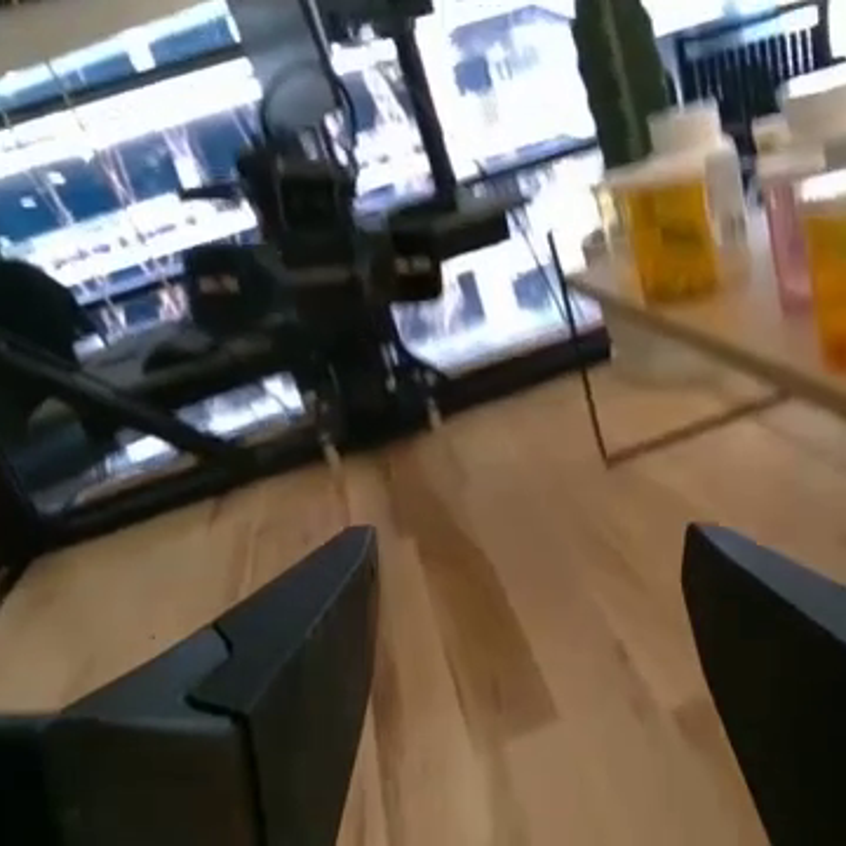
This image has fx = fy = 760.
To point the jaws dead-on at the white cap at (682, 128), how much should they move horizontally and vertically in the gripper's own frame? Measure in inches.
4.2 inches right, 2.4 inches up.

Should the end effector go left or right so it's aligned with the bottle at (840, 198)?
Right.

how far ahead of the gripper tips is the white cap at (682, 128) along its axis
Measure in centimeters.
36.4 centimeters.

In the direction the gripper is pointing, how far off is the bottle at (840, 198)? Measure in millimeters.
154 millimeters.

